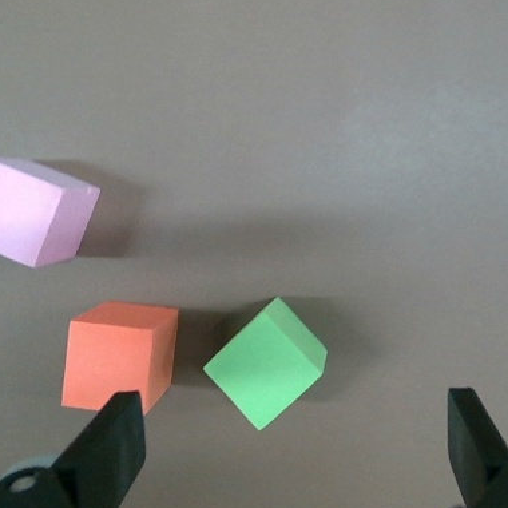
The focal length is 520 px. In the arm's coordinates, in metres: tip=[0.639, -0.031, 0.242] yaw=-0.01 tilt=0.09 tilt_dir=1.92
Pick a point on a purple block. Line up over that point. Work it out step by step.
Purple block: at (26, 211)
Where the gripper would land: (324, 274)
Offset right in the image ≈ -0.201 m
Offset up in the image ≈ 0.056 m
Image right, in the arm's axes = (cos(yaw), sin(yaw)) = (cos(-0.01), sin(-0.01)) = (1.000, -0.010)
Image up, in the arm's axes = (-sin(yaw), cos(yaw)) = (0.010, 1.000)
Move = offset right × image right + offset up × image up = -0.201 × (1.000, -0.010) + 0.056 × (0.010, 1.000) = (-0.200, 0.058) m
New position = tip + move = (0.639, -0.031) + (-0.200, 0.058) = (0.439, 0.027) m
Distance to move = √((-0.200)² + 0.058²) = 0.208 m
Already lined up (within 0.02 m)? 0.208 ≥ 0.02, so no
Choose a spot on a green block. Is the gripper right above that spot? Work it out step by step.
Green block: at (272, 360)
Where the gripper would land: (324, 274)
Offset right in the image ≈ -0.035 m
Offset up in the image ≈ -0.049 m
Image right, in the arm's axes = (cos(yaw), sin(yaw)) = (cos(-0.01), sin(-0.01)) = (1.000, -0.010)
Image up, in the arm's axes = (-sin(yaw), cos(yaw)) = (0.010, 1.000)
Move = offset right × image right + offset up × image up = -0.035 × (1.000, -0.010) + (-0.049) × (0.010, 1.000) = (-0.035, -0.049) m
New position = tip + move = (0.639, -0.031) + (-0.035, -0.049) = (0.604, -0.080) m
Distance to move = √((-0.035)² + (-0.049)²) = 0.060 m
Lined up (within 0.02 m)? 0.060 ≥ 0.02, so no
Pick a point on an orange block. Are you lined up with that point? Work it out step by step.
Orange block: at (120, 345)
Where the gripper would land: (324, 274)
Offset right in the image ≈ -0.140 m
Offset up in the image ≈ -0.038 m
Image right, in the arm's axes = (cos(yaw), sin(yaw)) = (cos(-0.01), sin(-0.01)) = (1.000, -0.010)
Image up, in the arm's axes = (-sin(yaw), cos(yaw)) = (0.010, 1.000)
Move = offset right × image right + offset up × image up = -0.140 × (1.000, -0.010) + (-0.038) × (0.010, 1.000) = (-0.140, -0.037) m
New position = tip + move = (0.639, -0.031) + (-0.140, -0.037) = (0.499, -0.068) m
Distance to move = √((-0.140)² + (-0.037)²) = 0.145 m
Lined up (within 0.02 m)? 0.145 ≥ 0.02, so no
